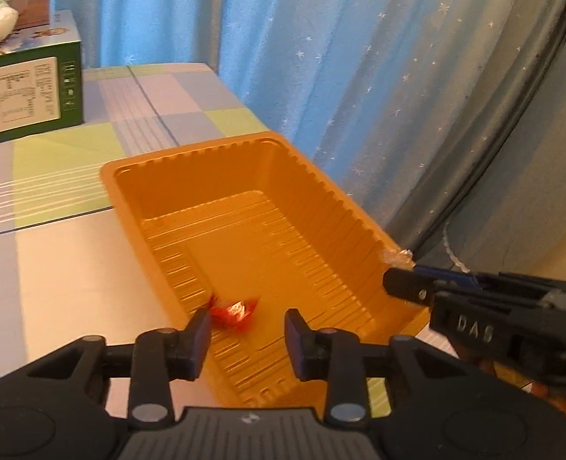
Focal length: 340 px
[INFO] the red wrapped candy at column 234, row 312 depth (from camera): 27.0 cm
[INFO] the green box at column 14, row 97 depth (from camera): 30.4 cm
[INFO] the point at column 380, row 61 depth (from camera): 82.2 cm
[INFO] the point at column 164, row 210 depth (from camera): 33.3 cm
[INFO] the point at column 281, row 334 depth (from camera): 28.7 cm
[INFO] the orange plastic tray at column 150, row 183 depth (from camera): 30.6 cm
